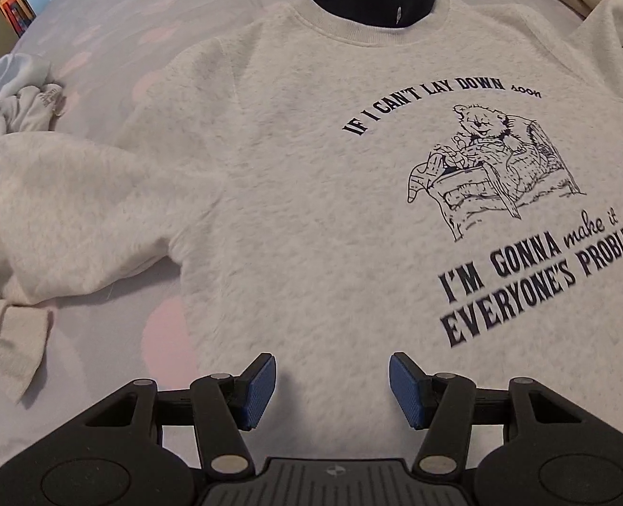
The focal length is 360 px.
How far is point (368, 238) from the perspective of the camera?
22.5 cm

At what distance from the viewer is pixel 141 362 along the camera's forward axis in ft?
0.654

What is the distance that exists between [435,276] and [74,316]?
25.6cm

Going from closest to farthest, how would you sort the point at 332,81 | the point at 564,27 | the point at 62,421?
the point at 62,421, the point at 332,81, the point at 564,27

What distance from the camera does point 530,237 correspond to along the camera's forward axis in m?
0.212

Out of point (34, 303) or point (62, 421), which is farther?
point (34, 303)

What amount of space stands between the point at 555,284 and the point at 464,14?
0.358 m

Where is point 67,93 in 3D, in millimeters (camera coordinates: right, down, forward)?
(-335, -221, 359)

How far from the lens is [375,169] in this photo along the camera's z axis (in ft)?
0.803

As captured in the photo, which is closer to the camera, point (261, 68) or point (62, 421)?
point (62, 421)

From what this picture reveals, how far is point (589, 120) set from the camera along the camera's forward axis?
257 millimetres

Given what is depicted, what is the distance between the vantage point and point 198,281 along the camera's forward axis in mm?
215

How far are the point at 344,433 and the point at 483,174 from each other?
0.201 metres

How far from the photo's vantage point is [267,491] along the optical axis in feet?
0.173

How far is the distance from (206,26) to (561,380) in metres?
0.513

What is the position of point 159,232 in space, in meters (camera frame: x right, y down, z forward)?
(-0.107, -0.015, 0.232)

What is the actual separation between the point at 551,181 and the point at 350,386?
0.218 m

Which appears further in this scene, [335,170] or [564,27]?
[564,27]

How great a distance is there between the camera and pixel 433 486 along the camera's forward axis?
5.1cm

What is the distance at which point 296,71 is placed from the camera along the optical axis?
0.987 feet

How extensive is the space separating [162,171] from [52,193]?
0.332 ft

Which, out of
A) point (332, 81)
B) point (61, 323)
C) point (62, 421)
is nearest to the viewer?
point (62, 421)

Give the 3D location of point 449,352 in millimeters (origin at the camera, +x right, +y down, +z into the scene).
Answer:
(81, 58, 190)
